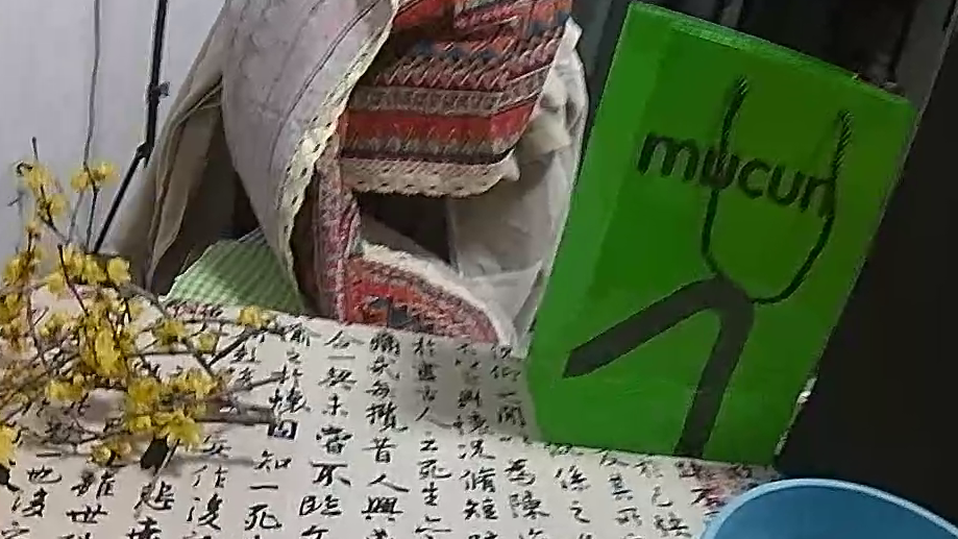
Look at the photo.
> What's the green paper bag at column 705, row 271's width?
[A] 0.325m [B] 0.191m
[B]
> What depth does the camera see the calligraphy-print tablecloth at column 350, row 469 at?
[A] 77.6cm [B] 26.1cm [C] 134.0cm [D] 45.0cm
[D]
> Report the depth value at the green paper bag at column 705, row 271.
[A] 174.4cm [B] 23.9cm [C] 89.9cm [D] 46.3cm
[D]
